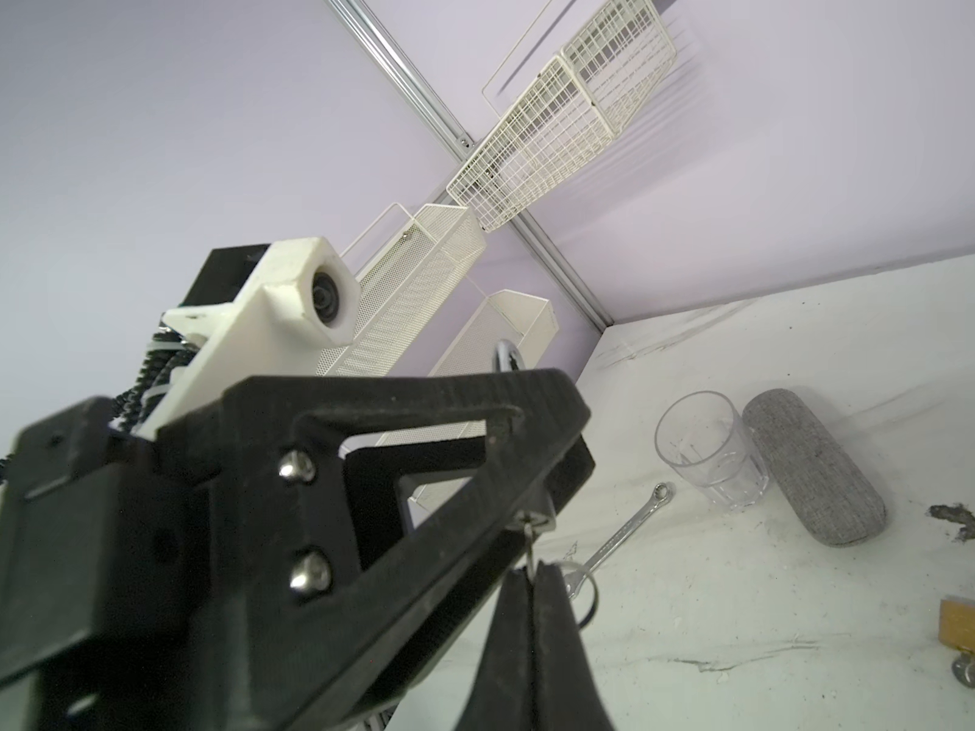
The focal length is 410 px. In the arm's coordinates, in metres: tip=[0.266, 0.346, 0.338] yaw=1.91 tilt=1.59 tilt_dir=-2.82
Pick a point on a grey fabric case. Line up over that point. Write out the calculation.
Grey fabric case: pixel (838, 506)
Going straight down, the gripper lands at: (524, 588)
Error right in the image ≈ 0.075 m
Error up in the image ≈ 0.175 m
Image right, in the arm's axes = (cos(yaw), sin(yaw)) = (cos(1.91), sin(1.91)) = (-0.333, 0.943)
Image up, in the arm's axes = (-sin(yaw), cos(yaw)) = (-0.943, -0.333)
Move = error right · image right + error up · image up = 0.075 · (-0.333, 0.943) + 0.175 · (-0.943, -0.333) = (-0.190, 0.012) m
New position = tip + move = (0.266, 0.346) + (-0.190, 0.012) = (0.076, 0.358) m
Distance to move = √((-0.190)² + 0.012²) = 0.190 m
Lined up before the move (within 0.02 m)? 0.190 ≥ 0.02, so no
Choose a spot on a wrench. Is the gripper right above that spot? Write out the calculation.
Wrench: pixel (663, 491)
Going straight down, the gripper lands at: (524, 588)
Error right in the image ≈ -0.057 m (as if seen from straight overhead; perspective puts the point's pixel right of the landing spot)
Error up in the image ≈ 0.305 m
Image right, in the arm's axes = (cos(yaw), sin(yaw)) = (cos(1.91), sin(1.91)) = (-0.333, 0.943)
Image up, in the arm's axes = (-sin(yaw), cos(yaw)) = (-0.943, -0.333)
Move = error right · image right + error up · image up = -0.057 · (-0.333, 0.943) + 0.305 · (-0.943, -0.333) = (-0.269, -0.155) m
New position = tip + move = (0.266, 0.346) + (-0.269, -0.155) = (-0.003, 0.191) m
Distance to move = √((-0.269)² + (-0.155)²) = 0.310 m
Lined up (within 0.02 m)? 0.310 ≥ 0.02, so no
